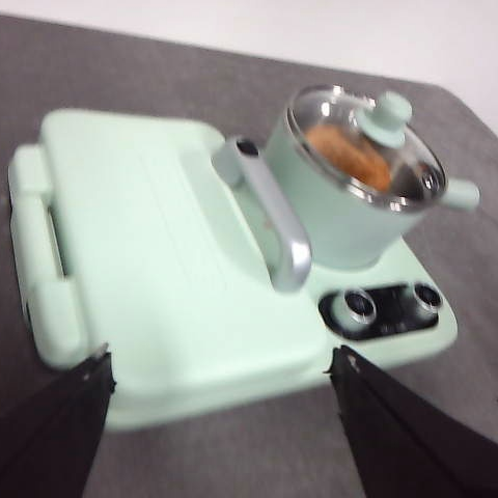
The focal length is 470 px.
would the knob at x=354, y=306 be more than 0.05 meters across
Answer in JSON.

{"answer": false}

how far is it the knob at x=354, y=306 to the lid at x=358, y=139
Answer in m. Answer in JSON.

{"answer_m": 0.14}

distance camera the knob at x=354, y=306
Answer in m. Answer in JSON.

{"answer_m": 0.38}

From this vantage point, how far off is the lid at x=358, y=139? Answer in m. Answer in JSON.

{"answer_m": 0.41}

